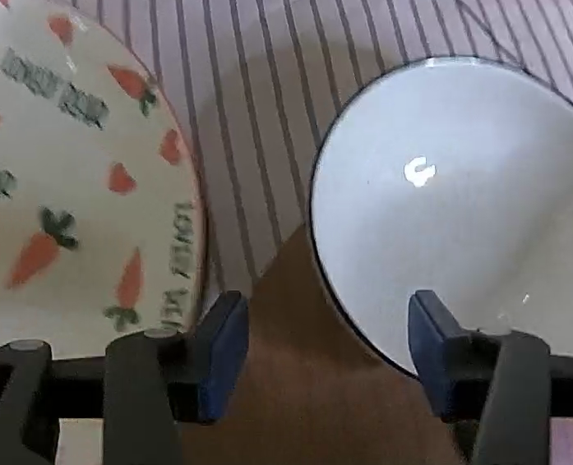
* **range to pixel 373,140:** 8 inches
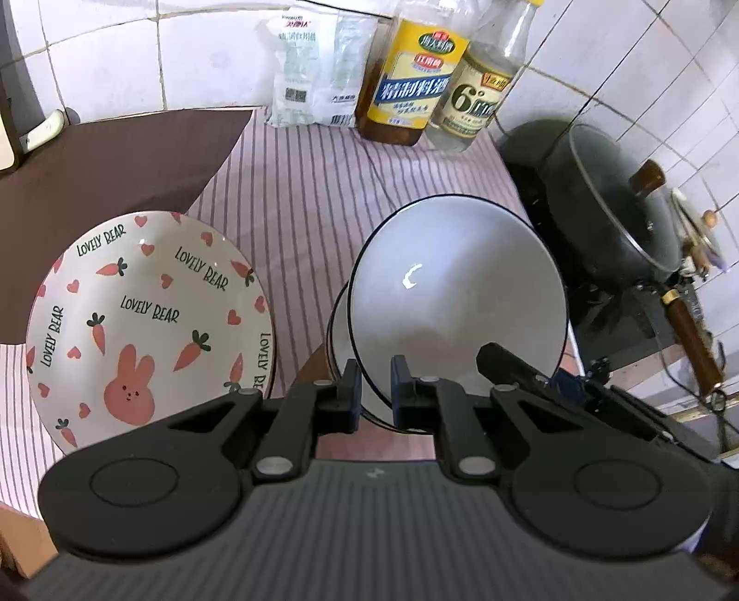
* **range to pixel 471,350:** 8 inches
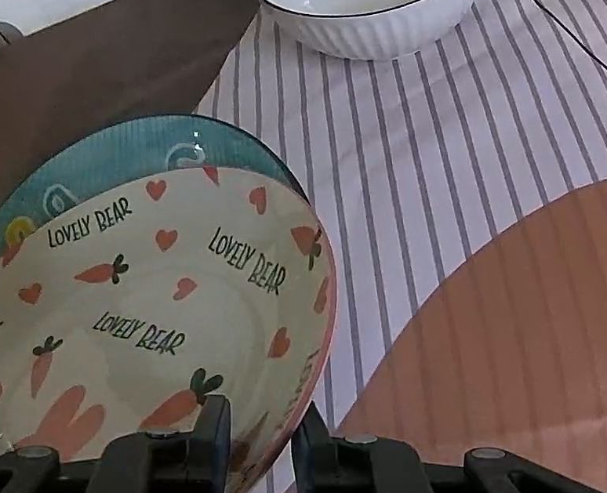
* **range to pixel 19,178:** 14 inches
